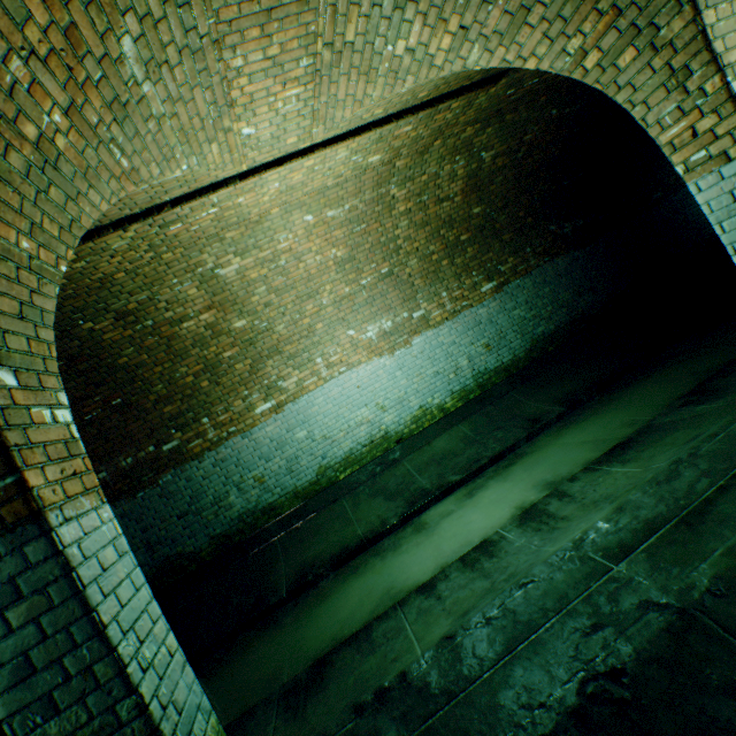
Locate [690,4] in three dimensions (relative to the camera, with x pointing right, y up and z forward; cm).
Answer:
(204, 230, 233)

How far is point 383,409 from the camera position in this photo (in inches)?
272

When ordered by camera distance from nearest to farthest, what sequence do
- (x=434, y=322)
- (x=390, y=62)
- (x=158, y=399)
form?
(x=390, y=62), (x=158, y=399), (x=434, y=322)

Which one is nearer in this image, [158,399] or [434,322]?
[158,399]

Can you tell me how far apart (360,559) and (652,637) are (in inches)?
151

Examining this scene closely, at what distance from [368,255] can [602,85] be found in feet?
13.5

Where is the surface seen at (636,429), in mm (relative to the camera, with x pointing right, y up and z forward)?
(3098, -710, 4246)

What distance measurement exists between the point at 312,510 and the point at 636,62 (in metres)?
6.67

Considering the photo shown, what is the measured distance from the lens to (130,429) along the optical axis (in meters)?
5.97

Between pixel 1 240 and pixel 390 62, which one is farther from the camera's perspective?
pixel 390 62

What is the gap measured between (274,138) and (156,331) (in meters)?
3.38

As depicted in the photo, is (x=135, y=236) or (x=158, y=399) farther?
(x=158, y=399)

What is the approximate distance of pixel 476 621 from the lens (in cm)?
236

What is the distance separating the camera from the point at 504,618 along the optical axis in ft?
7.46

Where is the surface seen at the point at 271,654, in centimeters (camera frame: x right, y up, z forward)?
(-105, -313, 402)

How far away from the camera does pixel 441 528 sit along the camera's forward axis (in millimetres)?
4688

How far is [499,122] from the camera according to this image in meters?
6.17

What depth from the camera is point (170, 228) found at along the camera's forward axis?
423cm

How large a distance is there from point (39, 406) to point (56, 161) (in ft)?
4.64

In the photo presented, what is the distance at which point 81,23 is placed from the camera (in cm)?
193

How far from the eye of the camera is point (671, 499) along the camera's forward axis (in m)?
2.48

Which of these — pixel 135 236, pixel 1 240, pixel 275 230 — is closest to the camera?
pixel 1 240

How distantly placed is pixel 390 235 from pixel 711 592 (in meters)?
6.10
